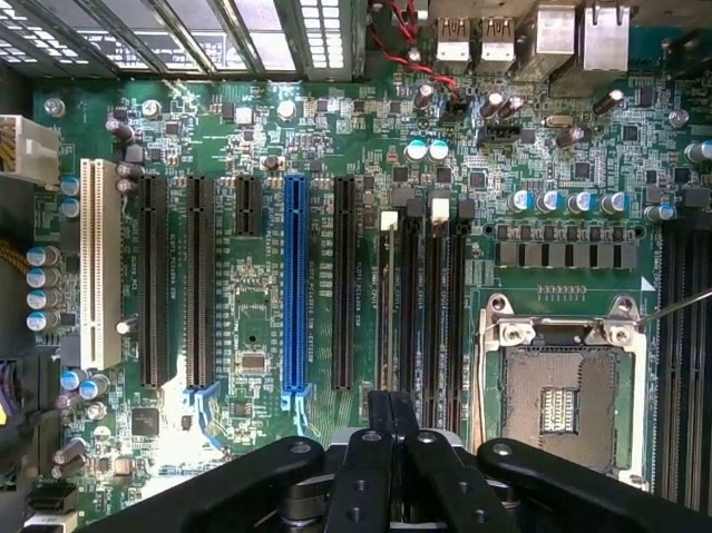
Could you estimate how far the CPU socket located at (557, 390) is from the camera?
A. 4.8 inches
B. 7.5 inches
B
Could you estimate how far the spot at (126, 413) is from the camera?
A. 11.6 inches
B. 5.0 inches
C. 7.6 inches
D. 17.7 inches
C
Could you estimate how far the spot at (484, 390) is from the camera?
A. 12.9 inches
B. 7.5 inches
B
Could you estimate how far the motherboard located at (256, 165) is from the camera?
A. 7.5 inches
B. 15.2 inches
A
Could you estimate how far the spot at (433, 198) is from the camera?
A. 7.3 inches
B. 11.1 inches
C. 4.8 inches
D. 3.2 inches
A
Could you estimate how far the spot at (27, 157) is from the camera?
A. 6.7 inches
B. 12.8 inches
A
